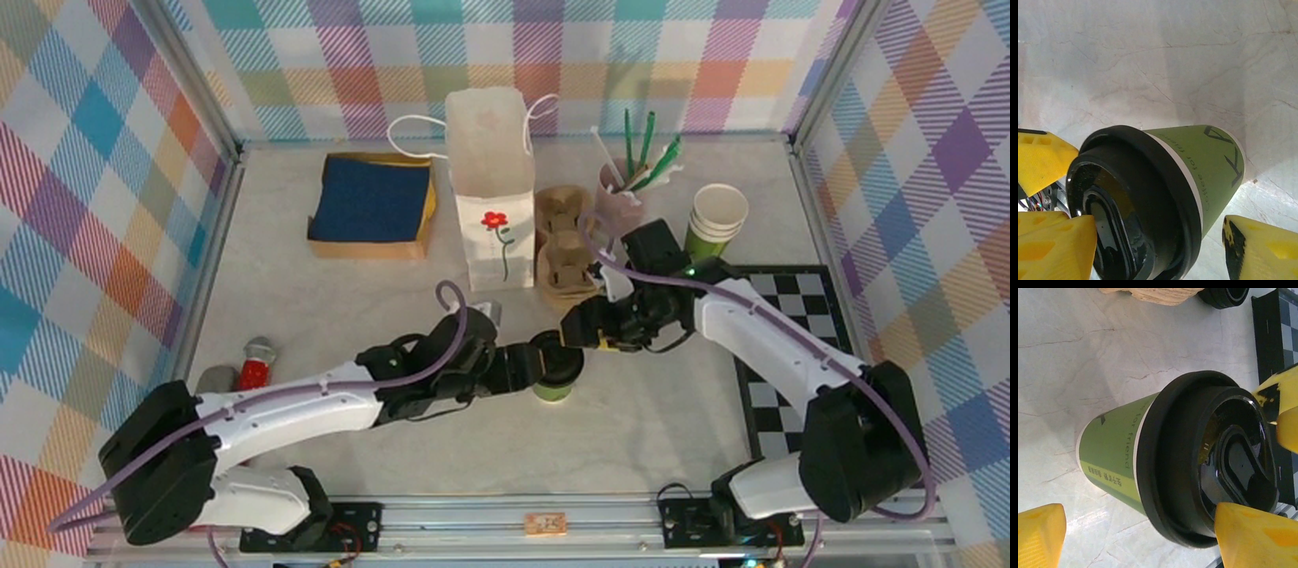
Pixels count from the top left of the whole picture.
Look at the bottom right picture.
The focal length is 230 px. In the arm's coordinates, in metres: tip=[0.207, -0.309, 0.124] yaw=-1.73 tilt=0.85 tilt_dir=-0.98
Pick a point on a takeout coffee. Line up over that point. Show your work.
Takeout coffee: at (1112, 462)
Spot straight below the gripper: (1139, 515)
Error right in the image ≈ 0.007 m (measured parallel to the ground, though from here the point appears left of the landing spot)
Error up in the image ≈ 0.020 m
Image right, in the arm's axes = (cos(yaw), sin(yaw)) = (cos(-1.73), sin(-1.73)) = (-0.159, -0.987)
Image up, in the arm's axes = (-sin(yaw), cos(yaw)) = (0.987, -0.159)
Move = error right * image right + error up * image up = 0.007 * (-0.159, -0.987) + 0.020 * (0.987, -0.159) = (0.019, -0.010) m
Target = tip + move = (0.207, -0.309) + (0.019, -0.010) = (0.226, -0.319) m
Length of the move = sqrt(0.019^2 + (-0.010)^2) = 0.021 m
Lined up before moving (within 0.02 m)? 0.021 >= 0.02, so no
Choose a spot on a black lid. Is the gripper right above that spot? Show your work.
Black lid: at (1228, 462)
Spot straight below the gripper: (1139, 515)
Error right in the image ≈ 0.040 m
Error up in the image ≈ 0.021 m
Image right, in the arm's axes = (cos(yaw), sin(yaw)) = (cos(-1.73), sin(-1.73)) = (-0.159, -0.987)
Image up, in the arm's axes = (-sin(yaw), cos(yaw)) = (0.987, -0.159)
Move = error right * image right + error up * image up = 0.040 * (-0.159, -0.987) + 0.021 * (0.987, -0.159) = (0.014, -0.043) m
Target = tip + move = (0.207, -0.309) + (0.014, -0.043) = (0.221, -0.352) m
Length of the move = sqrt(0.014^2 + (-0.043)^2) = 0.045 m
Lined up (within 0.02 m)? 0.045 >= 0.02, so no
